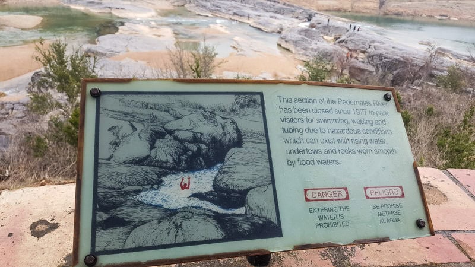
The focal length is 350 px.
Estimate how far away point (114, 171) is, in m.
0.868
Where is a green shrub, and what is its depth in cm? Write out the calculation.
Position in the image: (62, 83)
Endpoints: (59, 140), (62, 41)
Size in pixels = sqrt((62 - 59)^2 + (140 - 41)^2) = 99 px
Actual size ≈ 130.0 cm
Depth = focal length * actual size / size in pixels = 350 * 130.0 / 99 = 459.6 cm
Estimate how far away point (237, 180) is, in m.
0.930
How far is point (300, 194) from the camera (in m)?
0.955
